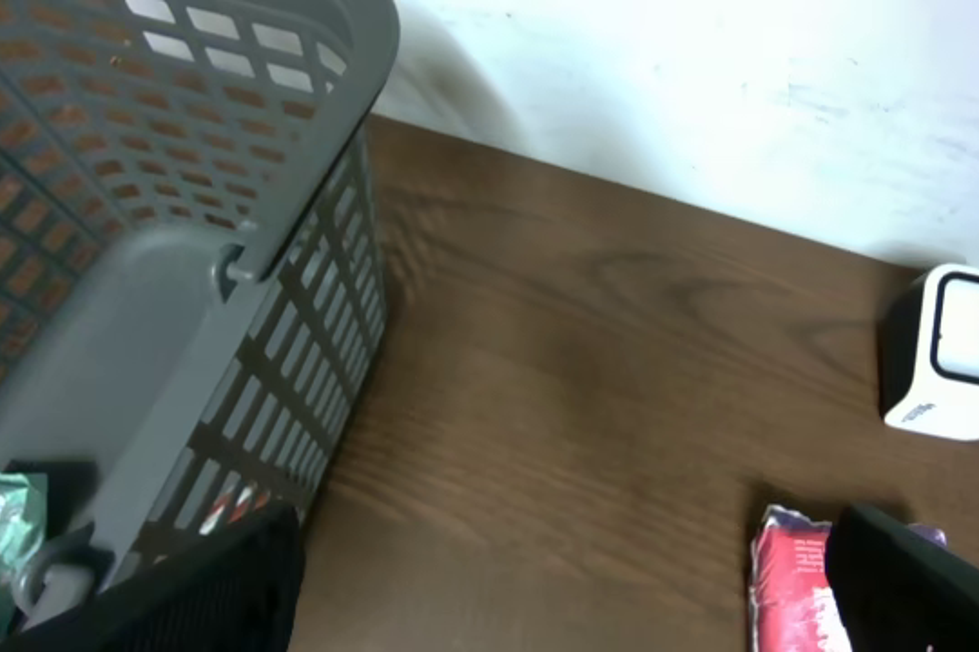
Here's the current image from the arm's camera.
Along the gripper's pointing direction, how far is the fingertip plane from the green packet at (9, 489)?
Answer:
roughly 8.1 inches
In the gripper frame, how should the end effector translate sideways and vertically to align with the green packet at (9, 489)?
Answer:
left by 13.4 inches; down by 6.9 inches
